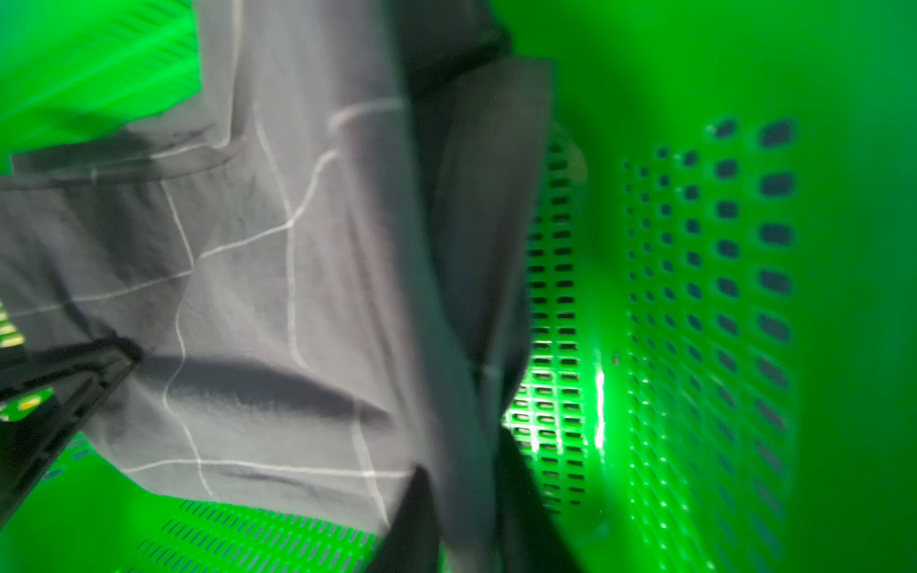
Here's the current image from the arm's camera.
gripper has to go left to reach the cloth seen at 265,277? yes
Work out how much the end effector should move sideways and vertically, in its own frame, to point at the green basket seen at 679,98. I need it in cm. 5.2cm to the right, 8.9cm up
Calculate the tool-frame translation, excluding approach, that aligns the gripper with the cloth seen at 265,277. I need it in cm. 6.7cm to the left, 3.8cm up
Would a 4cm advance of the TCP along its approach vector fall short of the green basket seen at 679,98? no
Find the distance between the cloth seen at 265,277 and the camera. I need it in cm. approx. 11.1cm
